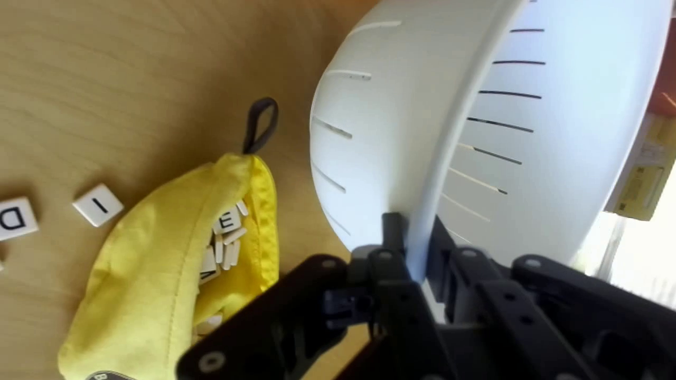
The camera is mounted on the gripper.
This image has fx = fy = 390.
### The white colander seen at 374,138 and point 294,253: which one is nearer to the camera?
The white colander seen at 374,138, I think.

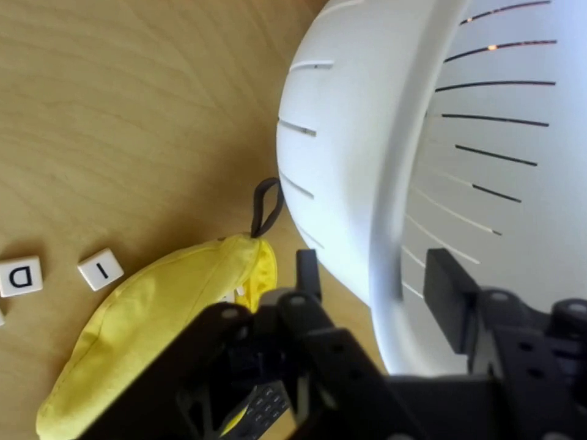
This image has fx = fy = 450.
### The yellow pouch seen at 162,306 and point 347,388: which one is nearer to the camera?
Point 347,388, I think.

